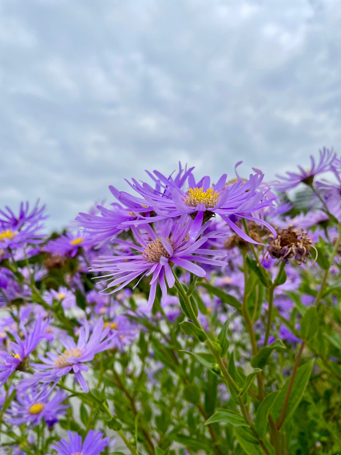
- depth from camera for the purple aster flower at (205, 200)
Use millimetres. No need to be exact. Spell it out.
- one hundred forty-five millimetres
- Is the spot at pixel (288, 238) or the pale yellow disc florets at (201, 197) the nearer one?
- the pale yellow disc florets at (201, 197)
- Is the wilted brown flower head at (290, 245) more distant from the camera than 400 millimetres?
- no
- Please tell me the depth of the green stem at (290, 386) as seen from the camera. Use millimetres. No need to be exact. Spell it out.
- one hundred seventy-five millimetres
